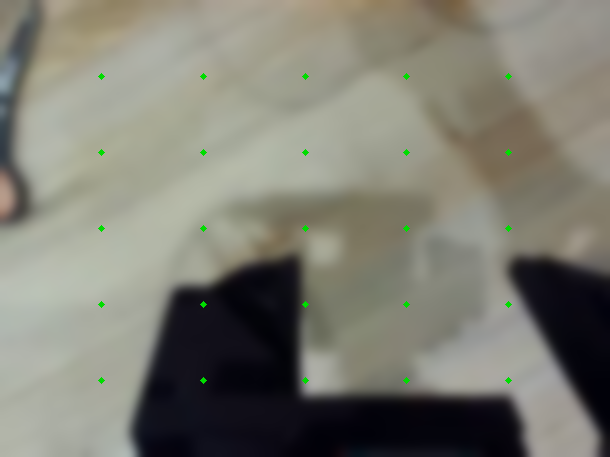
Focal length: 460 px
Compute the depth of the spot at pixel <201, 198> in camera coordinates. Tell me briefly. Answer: 40.3 cm, roughly.
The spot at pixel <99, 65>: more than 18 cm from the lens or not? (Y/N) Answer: Y
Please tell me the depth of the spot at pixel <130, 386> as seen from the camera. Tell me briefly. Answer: It's roughly 39.6 cm from the lens.
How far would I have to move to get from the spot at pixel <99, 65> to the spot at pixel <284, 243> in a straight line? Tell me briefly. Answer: approx 22.7 cm
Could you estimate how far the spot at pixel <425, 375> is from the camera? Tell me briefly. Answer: It's about 39.3 cm away.
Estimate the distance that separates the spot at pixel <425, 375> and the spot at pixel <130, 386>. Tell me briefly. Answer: Looks like 25.3 cm.
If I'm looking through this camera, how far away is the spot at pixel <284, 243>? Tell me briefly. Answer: Close to 40.0 cm.
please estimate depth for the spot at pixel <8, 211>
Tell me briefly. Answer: 39.3 cm.
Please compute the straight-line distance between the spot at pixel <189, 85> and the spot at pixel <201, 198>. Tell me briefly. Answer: Close to 10.0 cm.
